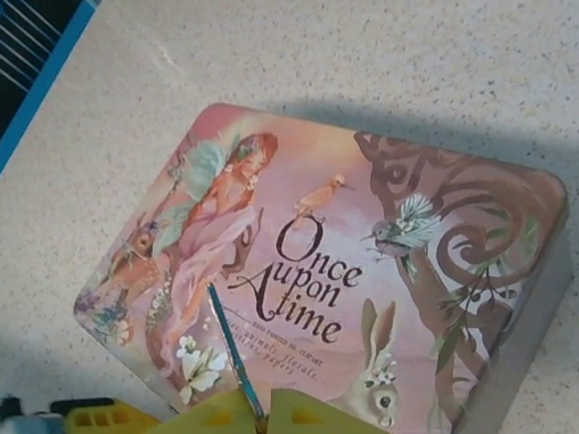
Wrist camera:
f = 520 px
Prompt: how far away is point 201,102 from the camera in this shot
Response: 52.6 cm

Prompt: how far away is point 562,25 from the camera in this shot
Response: 36.5 cm

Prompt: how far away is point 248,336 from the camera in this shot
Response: 26.2 cm

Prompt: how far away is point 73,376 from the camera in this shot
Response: 42.9 cm

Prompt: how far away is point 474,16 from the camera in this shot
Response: 40.6 cm

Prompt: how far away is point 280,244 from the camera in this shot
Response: 28.1 cm

